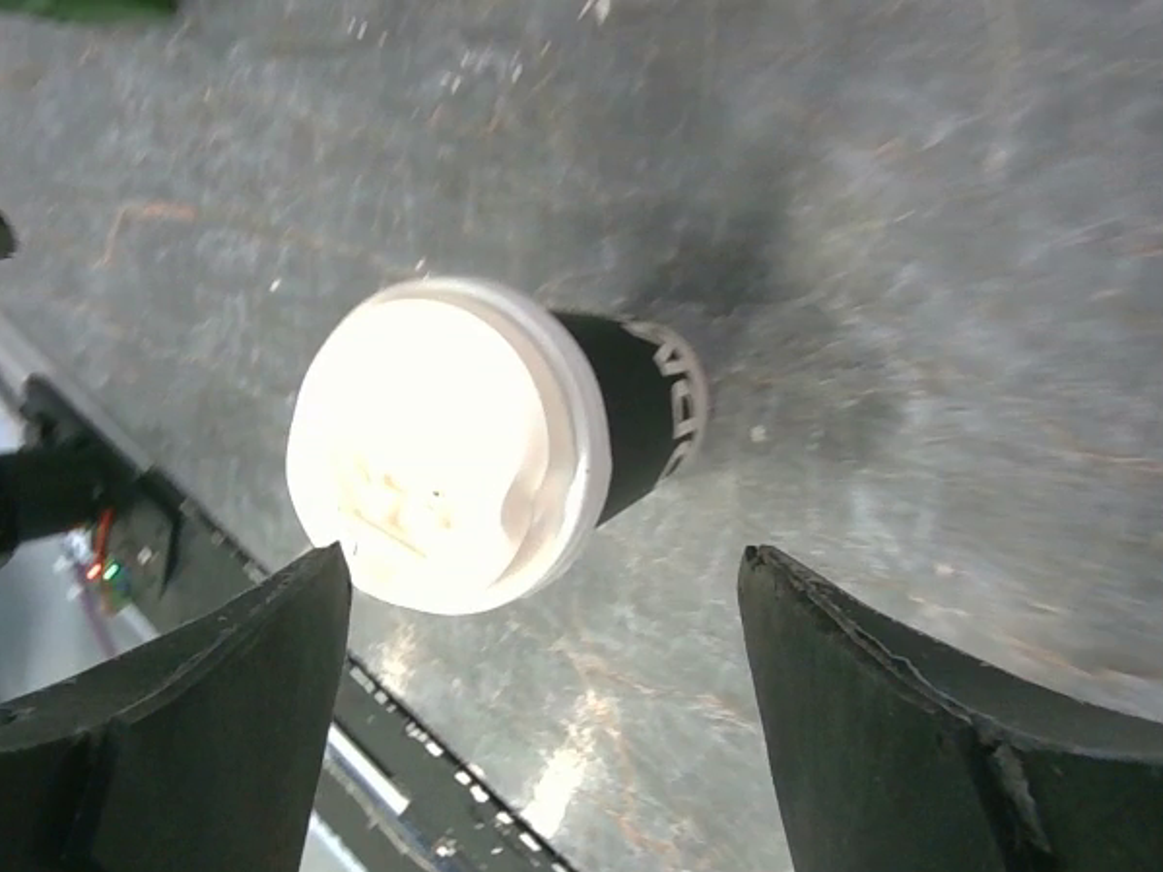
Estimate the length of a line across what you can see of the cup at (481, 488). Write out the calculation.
True size: about 8.3 cm
Endpoints: (449, 614), (531, 297)
Apparent size = sqrt((531 - 449)^2 + (614 - 297)^2) = 327 px
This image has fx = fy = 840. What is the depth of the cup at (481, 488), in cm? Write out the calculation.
Distance = focal length * true size / apparent size = 840 * 8.3 / 327 = 21.3 cm
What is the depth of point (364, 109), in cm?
37.1
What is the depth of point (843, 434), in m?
0.272
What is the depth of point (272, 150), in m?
0.413
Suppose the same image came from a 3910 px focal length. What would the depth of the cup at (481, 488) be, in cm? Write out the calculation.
Distance = focal length * true size / apparent size = 3910 * 8.3 / 327 = 99.2 cm
